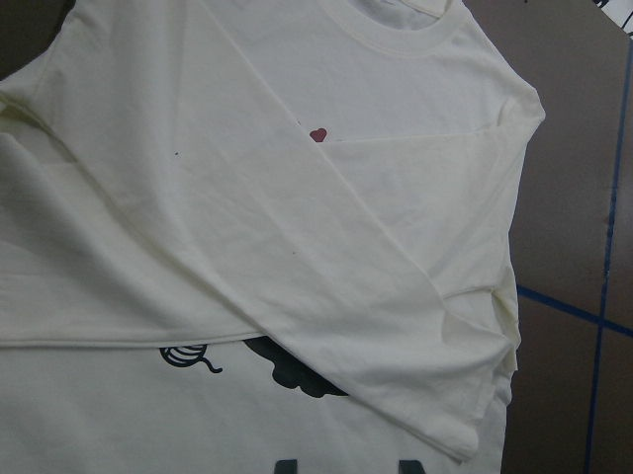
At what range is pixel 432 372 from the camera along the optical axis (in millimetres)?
396

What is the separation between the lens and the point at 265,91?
34.7cm

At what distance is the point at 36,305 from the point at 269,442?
0.578 ft

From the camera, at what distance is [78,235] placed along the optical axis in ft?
0.902

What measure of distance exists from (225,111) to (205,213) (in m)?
0.077

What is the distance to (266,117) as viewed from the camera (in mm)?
345

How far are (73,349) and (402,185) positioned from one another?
0.914ft

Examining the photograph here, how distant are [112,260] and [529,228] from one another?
410 millimetres

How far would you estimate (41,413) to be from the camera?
0.848 ft

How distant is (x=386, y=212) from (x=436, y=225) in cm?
5.7

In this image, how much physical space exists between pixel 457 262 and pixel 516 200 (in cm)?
11.8

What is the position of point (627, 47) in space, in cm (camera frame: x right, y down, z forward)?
(42.8, -26.5, 63.0)

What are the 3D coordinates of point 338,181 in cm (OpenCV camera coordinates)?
(1.8, -4.7, 37.1)

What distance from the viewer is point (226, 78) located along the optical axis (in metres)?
0.332

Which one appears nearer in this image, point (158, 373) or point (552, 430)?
point (158, 373)

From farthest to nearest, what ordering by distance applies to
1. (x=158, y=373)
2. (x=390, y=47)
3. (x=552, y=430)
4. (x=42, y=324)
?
(x=552, y=430), (x=390, y=47), (x=158, y=373), (x=42, y=324)

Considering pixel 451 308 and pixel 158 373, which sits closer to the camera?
pixel 158 373

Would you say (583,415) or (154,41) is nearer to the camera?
(154,41)

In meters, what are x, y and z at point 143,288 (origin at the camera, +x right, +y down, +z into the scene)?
(-0.109, 0.031, 0.291)

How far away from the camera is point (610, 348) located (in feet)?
1.801

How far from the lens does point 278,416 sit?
328mm

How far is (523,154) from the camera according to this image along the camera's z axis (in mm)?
491

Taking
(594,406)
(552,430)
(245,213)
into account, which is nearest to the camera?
(245,213)
